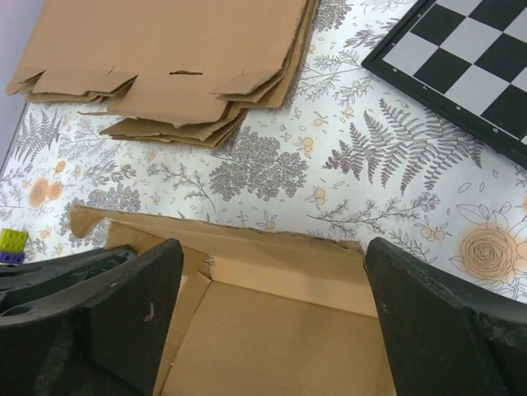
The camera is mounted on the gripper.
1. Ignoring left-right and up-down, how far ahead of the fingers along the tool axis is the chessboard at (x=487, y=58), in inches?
8.2 inches along the approach axis.
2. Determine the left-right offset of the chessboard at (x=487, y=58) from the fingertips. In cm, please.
It comes to 18.2 centimetres to the right.
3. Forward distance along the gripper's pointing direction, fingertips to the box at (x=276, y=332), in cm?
Approx. 3.4 centimetres.
